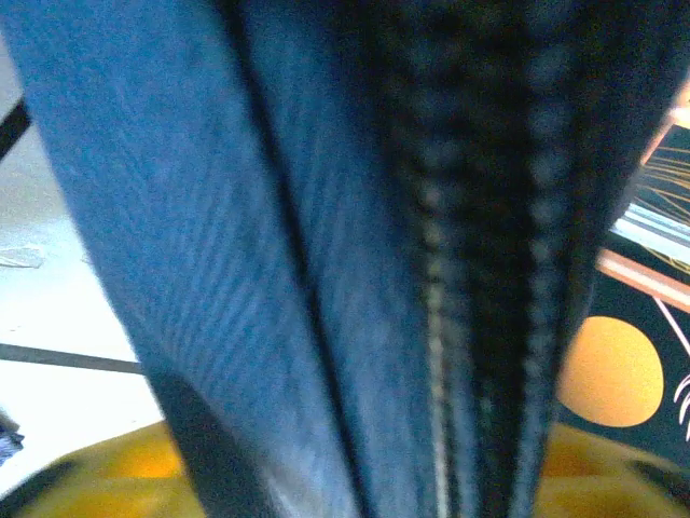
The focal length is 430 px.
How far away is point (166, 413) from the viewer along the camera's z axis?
0.076m

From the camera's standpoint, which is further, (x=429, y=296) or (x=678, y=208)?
(x=678, y=208)

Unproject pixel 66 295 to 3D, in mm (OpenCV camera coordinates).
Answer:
(-64, 8, 98)

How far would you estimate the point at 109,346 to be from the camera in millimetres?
116

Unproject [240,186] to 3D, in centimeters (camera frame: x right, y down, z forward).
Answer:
(-1.4, -1.0, 5.8)

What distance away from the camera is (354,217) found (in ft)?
0.201

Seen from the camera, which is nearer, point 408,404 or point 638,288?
point 408,404

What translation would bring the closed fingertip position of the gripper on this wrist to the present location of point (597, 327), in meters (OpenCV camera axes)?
(0.437, 0.079, 0.633)

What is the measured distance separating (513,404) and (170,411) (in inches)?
2.28

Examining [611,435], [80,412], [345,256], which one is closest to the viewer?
[345,256]

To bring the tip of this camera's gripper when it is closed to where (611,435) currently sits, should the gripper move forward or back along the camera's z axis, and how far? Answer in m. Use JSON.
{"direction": "forward", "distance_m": 0.580}

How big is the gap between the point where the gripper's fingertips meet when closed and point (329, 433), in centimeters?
2.7

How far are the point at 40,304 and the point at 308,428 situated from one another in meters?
0.070

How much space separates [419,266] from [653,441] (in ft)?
2.656

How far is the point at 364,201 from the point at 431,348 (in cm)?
2.5

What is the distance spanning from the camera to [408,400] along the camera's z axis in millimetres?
67

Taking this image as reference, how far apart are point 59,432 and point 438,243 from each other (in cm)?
11.8

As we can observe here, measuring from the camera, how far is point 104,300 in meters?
0.108

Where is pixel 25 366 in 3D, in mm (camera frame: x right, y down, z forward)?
(-74, 24, 99)

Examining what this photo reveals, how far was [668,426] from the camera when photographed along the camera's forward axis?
659mm

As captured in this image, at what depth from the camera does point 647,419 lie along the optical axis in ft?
2.195

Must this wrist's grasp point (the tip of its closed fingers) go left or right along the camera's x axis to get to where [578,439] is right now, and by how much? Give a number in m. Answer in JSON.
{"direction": "right", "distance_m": 0.038}

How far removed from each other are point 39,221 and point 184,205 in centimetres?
4.6

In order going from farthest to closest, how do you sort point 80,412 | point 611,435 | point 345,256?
point 611,435 → point 80,412 → point 345,256

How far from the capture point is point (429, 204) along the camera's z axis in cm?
6.1

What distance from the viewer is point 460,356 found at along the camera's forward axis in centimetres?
6.6
